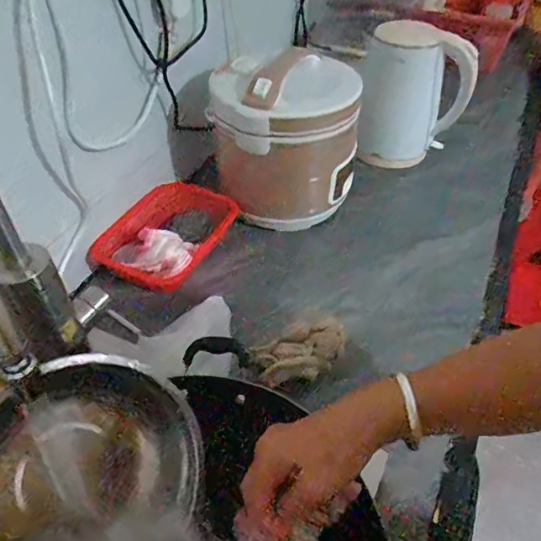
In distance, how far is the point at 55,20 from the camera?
1.731 feet

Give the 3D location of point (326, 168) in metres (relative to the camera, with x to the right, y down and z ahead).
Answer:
(0.087, -0.160, 0.769)

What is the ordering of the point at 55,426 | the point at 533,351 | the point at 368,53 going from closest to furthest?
the point at 533,351 < the point at 55,426 < the point at 368,53

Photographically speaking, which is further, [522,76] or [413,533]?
[522,76]

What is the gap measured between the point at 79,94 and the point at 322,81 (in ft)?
1.14

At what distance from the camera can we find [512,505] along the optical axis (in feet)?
1.70

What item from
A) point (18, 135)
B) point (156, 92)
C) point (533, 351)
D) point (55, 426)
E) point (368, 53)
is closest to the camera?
point (533, 351)

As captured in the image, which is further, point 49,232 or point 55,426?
point 49,232

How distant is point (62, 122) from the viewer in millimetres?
581

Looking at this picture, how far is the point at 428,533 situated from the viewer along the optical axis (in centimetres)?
38.8

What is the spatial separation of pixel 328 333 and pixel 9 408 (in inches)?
13.89

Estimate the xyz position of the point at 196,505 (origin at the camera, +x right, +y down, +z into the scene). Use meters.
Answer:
(-0.065, 0.209, 0.436)

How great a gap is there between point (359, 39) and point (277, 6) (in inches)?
8.29

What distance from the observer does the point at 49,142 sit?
57.6cm

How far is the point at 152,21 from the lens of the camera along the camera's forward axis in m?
0.64

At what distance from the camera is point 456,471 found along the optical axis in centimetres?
39.8

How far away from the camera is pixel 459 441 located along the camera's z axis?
40.2cm

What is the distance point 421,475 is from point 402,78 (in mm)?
826

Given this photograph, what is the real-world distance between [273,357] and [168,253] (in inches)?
8.26

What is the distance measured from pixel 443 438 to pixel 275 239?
0.45 metres

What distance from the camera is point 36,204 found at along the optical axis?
61.3 cm

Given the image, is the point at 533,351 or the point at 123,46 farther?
the point at 123,46

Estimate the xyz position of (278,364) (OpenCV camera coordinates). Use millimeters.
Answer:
(9, 111, 584)
